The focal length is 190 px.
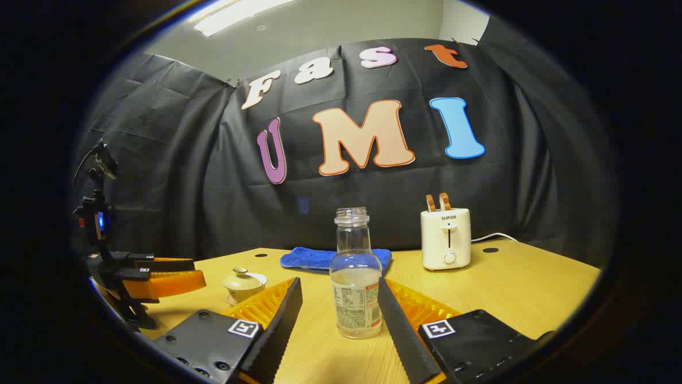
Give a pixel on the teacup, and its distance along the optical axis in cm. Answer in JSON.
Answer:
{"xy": [244, 282], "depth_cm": 25.8}

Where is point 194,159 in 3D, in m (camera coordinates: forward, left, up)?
(0.910, 0.961, 0.263)

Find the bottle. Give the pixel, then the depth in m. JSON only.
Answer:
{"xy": [354, 288], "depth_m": 0.163}

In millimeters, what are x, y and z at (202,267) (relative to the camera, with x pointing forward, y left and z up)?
(475, 508, -301)

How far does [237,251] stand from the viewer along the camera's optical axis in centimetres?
96.0

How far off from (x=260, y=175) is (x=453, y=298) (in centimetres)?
98.3

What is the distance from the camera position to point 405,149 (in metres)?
0.637

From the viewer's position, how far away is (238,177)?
98.1 centimetres

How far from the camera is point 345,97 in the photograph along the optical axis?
74.6cm

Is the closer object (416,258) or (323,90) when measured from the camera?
(416,258)

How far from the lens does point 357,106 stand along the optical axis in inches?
28.26

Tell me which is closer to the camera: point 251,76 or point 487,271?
point 487,271

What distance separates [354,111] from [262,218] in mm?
745

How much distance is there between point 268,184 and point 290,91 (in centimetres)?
63.2

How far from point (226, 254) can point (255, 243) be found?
0.276 m

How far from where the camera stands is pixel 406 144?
0.640 meters

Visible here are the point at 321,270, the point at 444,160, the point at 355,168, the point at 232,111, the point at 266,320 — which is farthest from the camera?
the point at 232,111

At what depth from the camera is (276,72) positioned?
39.99 inches

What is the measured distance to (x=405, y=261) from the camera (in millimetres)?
525
